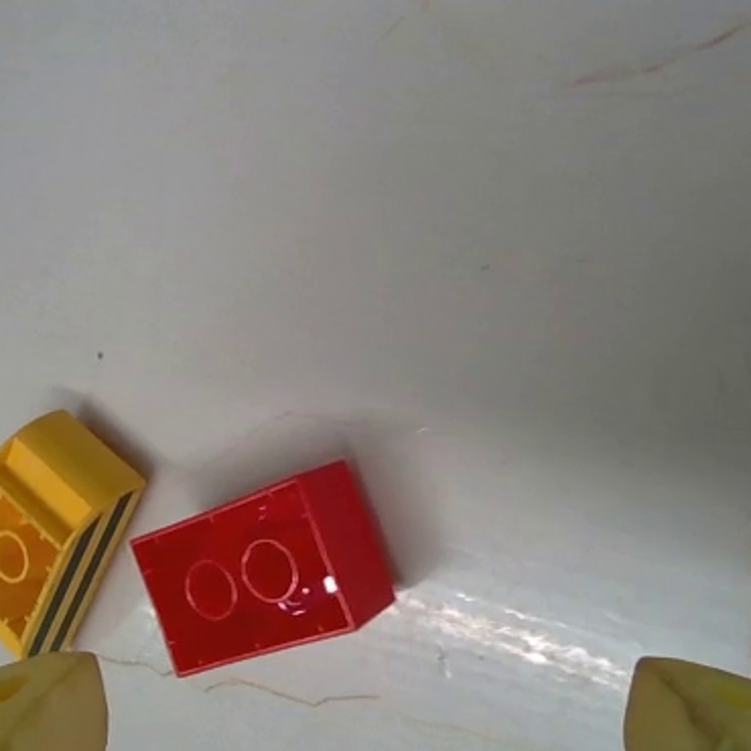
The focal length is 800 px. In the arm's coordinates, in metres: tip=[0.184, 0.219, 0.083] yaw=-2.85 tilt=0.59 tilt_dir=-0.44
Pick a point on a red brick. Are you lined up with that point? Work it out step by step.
Red brick: pixel (262, 569)
Where the gripper would land: (527, 554)
Offset right in the image ≈ -0.049 m
Offset up in the image ≈ -0.004 m
Image right, in the arm's axes = (cos(yaw), sin(yaw)) = (cos(-2.85), sin(-2.85)) = (-0.958, -0.287)
Image up, in the arm's axes = (-sin(yaw), cos(yaw)) = (0.287, -0.958)
Move = offset right × image right + offset up × image up = -0.049 × (-0.958, -0.287) + (-0.004) × (0.287, -0.958) = (0.046, 0.018) m
Target = tip + move = (0.184, 0.219) + (0.046, 0.018) = (0.230, 0.237) m
Distance to move = √(0.046² + 0.018²) = 0.049 m
Lined up (within 0.02 m)? 0.049 ≥ 0.02, so no
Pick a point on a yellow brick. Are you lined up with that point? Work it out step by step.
Yellow brick: pixel (41, 528)
Where the gripper would land: (527, 554)
Offset right in the image ≈ -0.108 m
Offset up in the image ≈ -0.001 m
Image right, in the arm's axes = (cos(yaw), sin(yaw)) = (cos(-2.85), sin(-2.85)) = (-0.958, -0.287)
Image up, in the arm's axes = (-sin(yaw), cos(yaw)) = (0.287, -0.958)
Move = offset right × image right + offset up × image up = -0.108 × (-0.958, -0.287) + (-0.001) × (0.287, -0.958) = (0.103, 0.032) m
Target = tip + move = (0.184, 0.219) + (0.103, 0.032) = (0.287, 0.251) m
Distance to move = √(0.103² + 0.032²) = 0.108 m
Lined up (within 0.02 m)? 0.108 ≥ 0.02, so no
